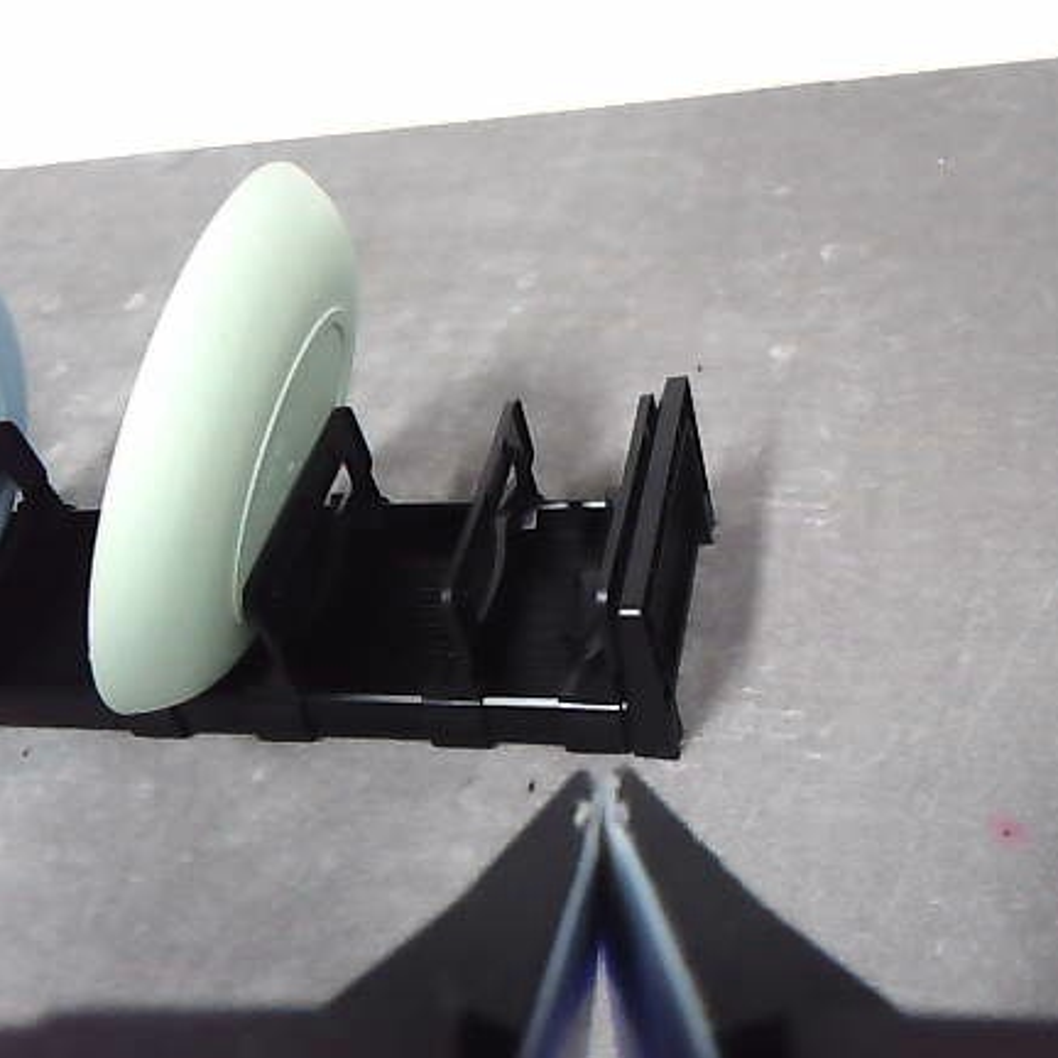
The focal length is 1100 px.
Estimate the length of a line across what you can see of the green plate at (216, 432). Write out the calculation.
Actual size ≈ 17.9 cm
Opposite edges: (116, 709), (318, 186)
Apparent size = √((318 - 116)² + (709 - 186)²) = 561 px
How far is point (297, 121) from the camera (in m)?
0.80
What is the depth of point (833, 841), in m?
0.35
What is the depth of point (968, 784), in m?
0.36
